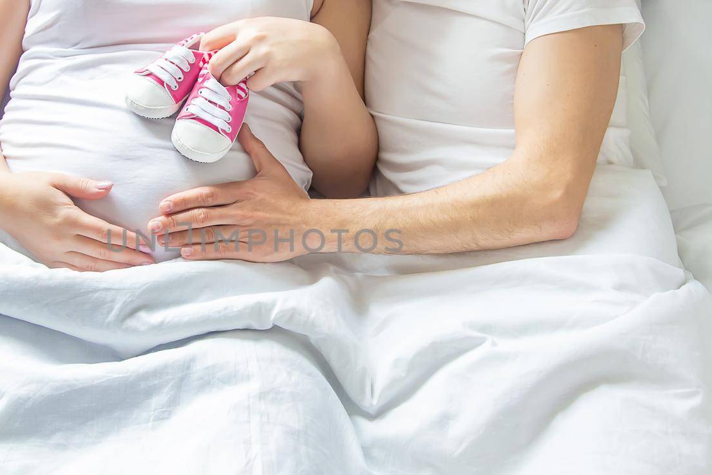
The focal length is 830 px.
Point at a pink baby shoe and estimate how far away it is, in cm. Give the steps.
Position in the image: (211, 117)
Edges: (193, 159), (211, 54)
Apparent size = sqrt((211 - 193)^2 + (159 - 54)^2) = 107 px
Physical size: about 9.5 cm
Distance = focal length * physical size / apparent size = 830 * 9.5 / 107 = 73.7 cm
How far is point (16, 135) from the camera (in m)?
0.82
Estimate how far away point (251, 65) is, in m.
0.75
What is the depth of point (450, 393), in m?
0.65
